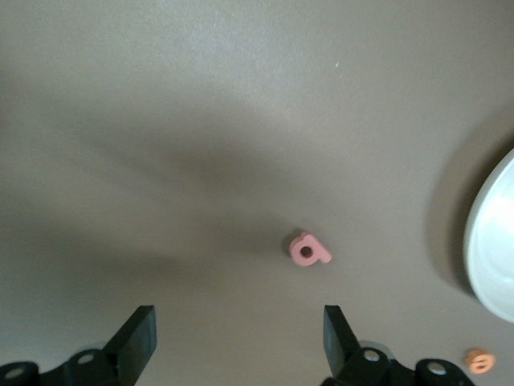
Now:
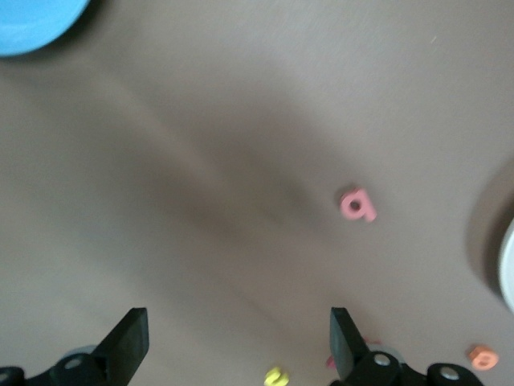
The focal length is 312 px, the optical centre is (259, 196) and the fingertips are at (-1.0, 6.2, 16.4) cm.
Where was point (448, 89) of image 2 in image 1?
[366, 111]
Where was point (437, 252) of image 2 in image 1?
[404, 273]
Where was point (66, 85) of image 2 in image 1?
out of view
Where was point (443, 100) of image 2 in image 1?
[365, 122]
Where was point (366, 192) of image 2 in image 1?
[314, 236]
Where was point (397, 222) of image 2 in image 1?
[354, 255]
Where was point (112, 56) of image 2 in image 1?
out of view
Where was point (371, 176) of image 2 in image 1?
[315, 217]
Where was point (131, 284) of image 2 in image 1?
out of view
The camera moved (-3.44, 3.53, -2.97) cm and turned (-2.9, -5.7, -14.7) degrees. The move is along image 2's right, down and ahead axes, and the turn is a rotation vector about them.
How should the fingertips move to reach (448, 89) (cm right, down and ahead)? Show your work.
Match in image 1: (366, 111)
Lens distortion: small
With the camera's turn undone = (366, 111) rotated by (2.9, 5.7, 14.7) degrees = (425, 126)
Parallax in y = 126 - 89 = 37 px
Pixels from centre = 126 - 196 = -70 px
Depth = (focal length * move down - pixels from centre * move ahead) / parallax = (312 * 3.53 - (-70) * (-2.97)) / 37 = (1101.36 - 207.9) / 37 = 893.46 / 37 = 24.1 cm
Right of the camera: about 14.8 cm
Down from the camera: about -8.3 cm
From the fingertips = (right, down, depth) - fingertips = (14.8, -8.3, 24.1) - (-1.0, 6.2, 16.4) = (15.8, -14.5, 7.7) cm
Is that point where the fingertips would close? no
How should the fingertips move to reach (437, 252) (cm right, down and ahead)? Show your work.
Match in image 1: (404, 273)
Lens distortion: small
With the camera's turn undone = (404, 273) rotated by (2.9, 5.7, 14.7) degrees = (417, 299)
Parallax in y = 299 - 252 = 47 px
Pixels from centre = 299 - 196 = 103 px
Depth = (focal length * move down - pixels from centre * move ahead) / parallax = (312 * 3.53 - 103 * (-2.97)) / 47 = (1101.36 - (-305.91)) / 47 = 1407.27 / 47 = 29.9 cm
Right of the camera: about 17.2 cm
Down from the camera: about 5.5 cm
From the fingertips = (right, down, depth) - fingertips = (17.2, 5.5, 29.9) - (-1.0, 6.2, 16.4) = (18.2, -0.7, 13.5) cm
Is that point where the fingertips would close? no
